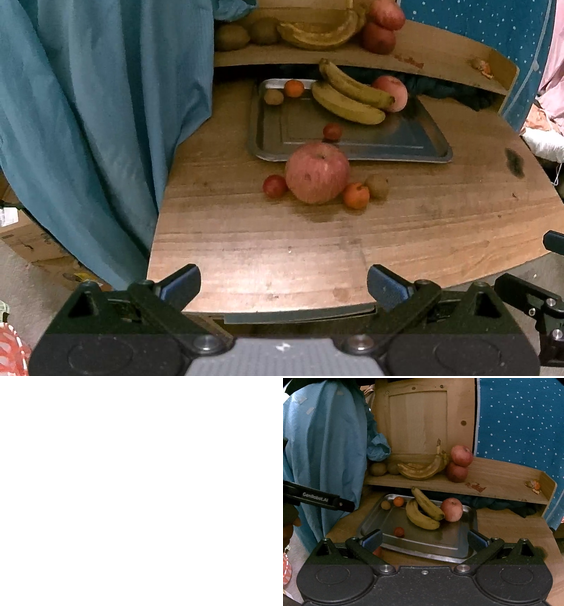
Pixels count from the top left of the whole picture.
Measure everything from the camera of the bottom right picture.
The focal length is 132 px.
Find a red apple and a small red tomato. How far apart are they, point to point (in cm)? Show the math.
Red apple: at (452, 509), depth ≈ 32.3 cm
Small red tomato: at (399, 532), depth ≈ 30.1 cm
Difference in the image plane ≈ 13.9 cm
Depth difference = 32.3 − 30.1 = 2.2 cm
Straight-line distance = √(difference in the image plane² + depth difference²) = √(13.9² + 2.2²) = 14.1 cm
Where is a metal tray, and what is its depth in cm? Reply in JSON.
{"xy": [423, 544], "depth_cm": 28.9}
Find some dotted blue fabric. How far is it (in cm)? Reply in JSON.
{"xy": [520, 422], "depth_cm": 28.0}
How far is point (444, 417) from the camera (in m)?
0.357
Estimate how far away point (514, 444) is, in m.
0.335
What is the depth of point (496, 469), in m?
0.395
